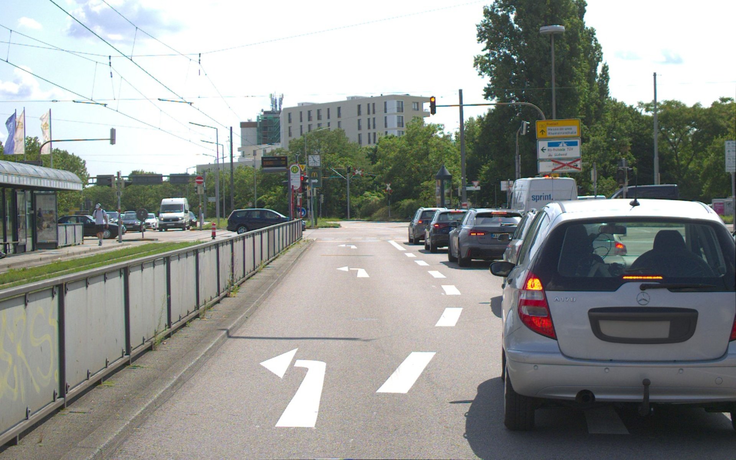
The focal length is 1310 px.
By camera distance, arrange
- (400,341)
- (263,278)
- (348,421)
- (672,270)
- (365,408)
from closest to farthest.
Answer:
(672,270)
(348,421)
(365,408)
(400,341)
(263,278)

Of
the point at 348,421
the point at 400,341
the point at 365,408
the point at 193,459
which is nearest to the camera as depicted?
the point at 193,459

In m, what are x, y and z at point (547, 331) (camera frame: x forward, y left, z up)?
(8.74, -1.21, -0.70)

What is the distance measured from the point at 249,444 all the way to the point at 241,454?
1.22 feet

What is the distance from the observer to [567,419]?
8.52m

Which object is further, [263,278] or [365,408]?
[263,278]

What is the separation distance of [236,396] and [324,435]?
1866mm

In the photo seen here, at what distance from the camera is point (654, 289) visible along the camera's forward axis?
323 inches

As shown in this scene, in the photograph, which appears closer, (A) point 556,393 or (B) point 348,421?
(A) point 556,393

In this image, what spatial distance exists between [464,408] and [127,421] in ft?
9.08

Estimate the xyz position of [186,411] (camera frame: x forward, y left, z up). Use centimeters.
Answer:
(980, 133, -138)

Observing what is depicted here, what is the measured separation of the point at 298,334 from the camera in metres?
15.8

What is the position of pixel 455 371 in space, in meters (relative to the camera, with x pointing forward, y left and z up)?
(12.32, -0.84, -1.36)

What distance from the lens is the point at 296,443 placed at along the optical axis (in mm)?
8471

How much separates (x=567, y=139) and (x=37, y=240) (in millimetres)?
27258

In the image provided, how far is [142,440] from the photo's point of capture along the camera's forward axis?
8434 mm

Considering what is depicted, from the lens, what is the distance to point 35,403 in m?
8.07

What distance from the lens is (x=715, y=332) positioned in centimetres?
806

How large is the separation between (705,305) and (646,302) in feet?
1.20

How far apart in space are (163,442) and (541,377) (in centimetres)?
247

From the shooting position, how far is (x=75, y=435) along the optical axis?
325 inches

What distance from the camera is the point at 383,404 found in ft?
33.7
